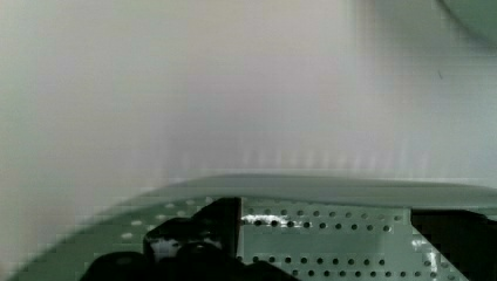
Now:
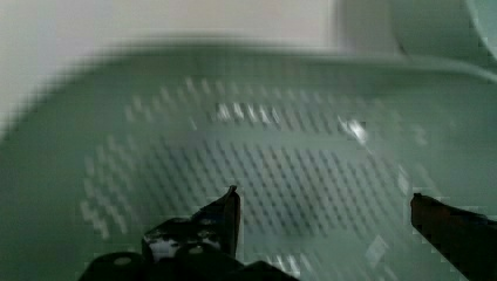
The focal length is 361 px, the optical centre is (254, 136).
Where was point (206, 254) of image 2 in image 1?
on the gripper
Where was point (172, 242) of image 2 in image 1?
on the gripper
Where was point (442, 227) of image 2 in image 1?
on the gripper
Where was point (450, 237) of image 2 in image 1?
on the gripper
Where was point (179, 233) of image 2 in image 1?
on the gripper
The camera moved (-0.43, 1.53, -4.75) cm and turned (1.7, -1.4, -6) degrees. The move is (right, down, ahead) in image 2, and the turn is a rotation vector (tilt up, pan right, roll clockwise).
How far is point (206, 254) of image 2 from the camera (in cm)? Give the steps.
Same point in image 1: it moves with the camera, so can't triangulate
Estimated depth ~ 9.8 cm
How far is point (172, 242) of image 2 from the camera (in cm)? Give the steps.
Same point in image 1: it moves with the camera, so can't triangulate
Estimated depth ~ 10.6 cm
